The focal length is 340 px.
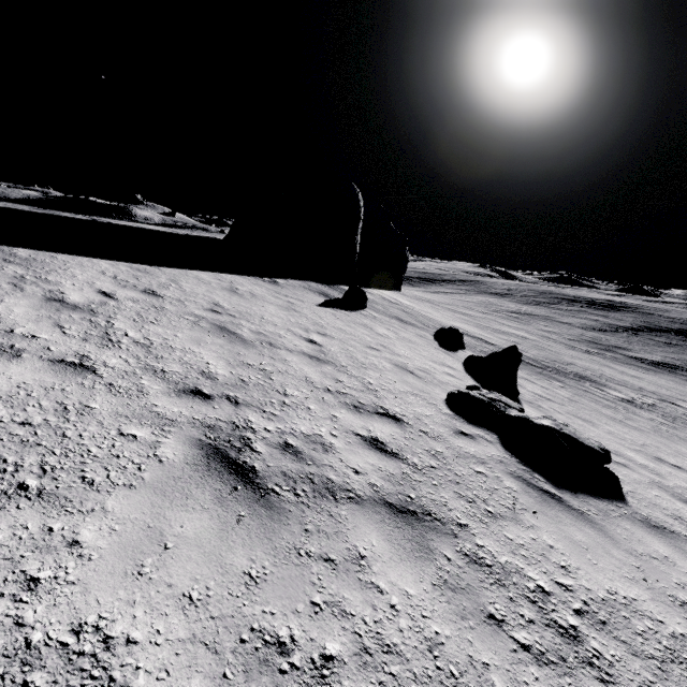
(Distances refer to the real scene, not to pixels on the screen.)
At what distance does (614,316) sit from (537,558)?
5771cm

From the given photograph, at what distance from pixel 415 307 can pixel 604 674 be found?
957 inches

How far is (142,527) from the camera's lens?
2.32 meters

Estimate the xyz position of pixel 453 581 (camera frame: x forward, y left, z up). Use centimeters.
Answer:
(274, -88, -190)

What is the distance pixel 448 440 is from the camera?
528 centimetres

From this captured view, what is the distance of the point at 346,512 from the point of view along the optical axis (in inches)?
122

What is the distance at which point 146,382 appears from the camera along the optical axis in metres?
4.08

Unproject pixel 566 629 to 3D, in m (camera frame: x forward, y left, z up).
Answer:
(2.65, -1.72, -2.21)

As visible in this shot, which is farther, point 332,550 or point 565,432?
point 565,432

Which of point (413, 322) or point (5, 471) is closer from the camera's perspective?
point (5, 471)

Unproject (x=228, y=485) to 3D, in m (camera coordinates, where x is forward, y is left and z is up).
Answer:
(2.94, 0.99, -1.22)

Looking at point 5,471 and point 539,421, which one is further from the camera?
point 539,421

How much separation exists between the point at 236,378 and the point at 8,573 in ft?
10.7

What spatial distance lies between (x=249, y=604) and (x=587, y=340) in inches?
1500

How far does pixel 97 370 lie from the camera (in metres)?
3.98

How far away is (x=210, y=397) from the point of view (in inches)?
167

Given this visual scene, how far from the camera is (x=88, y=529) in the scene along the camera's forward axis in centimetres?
219

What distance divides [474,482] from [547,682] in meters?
2.20

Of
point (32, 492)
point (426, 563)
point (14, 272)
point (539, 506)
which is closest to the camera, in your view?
point (32, 492)

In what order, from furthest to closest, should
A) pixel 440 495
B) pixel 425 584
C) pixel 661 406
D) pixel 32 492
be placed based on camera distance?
pixel 661 406 > pixel 440 495 > pixel 425 584 > pixel 32 492

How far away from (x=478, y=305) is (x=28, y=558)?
4560 cm

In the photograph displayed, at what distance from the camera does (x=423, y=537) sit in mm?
3107

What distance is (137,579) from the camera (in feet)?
6.59
